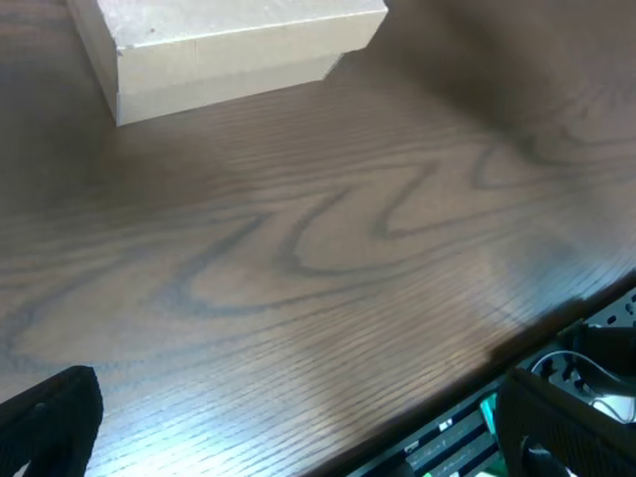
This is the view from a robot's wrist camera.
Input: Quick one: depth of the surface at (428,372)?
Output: Depth: 39.0 cm.
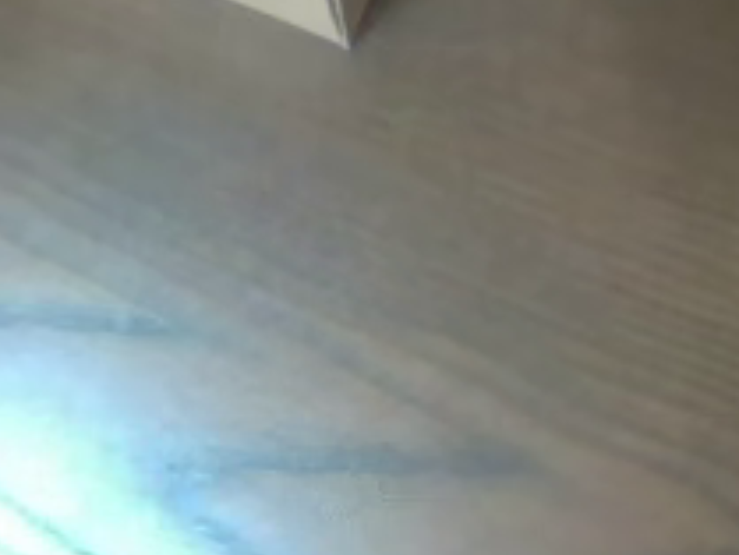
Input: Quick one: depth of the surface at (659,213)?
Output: Depth: 35.6 cm.
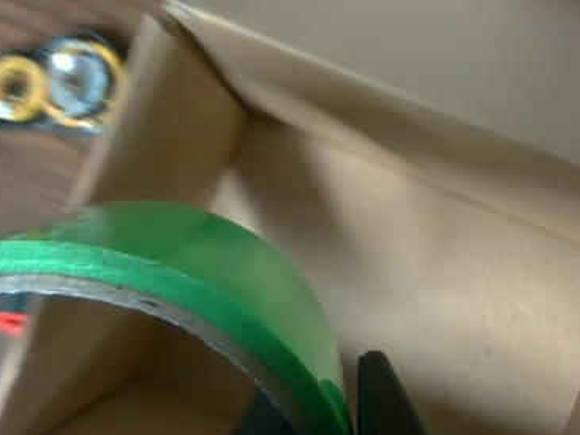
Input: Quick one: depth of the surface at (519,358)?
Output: Depth: 21.2 cm.
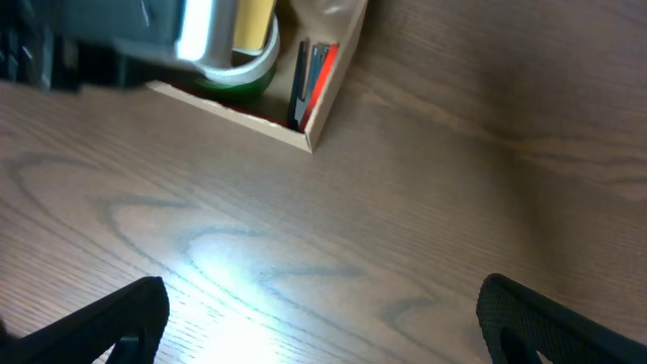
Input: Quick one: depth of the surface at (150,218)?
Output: Depth: 35.6 cm.
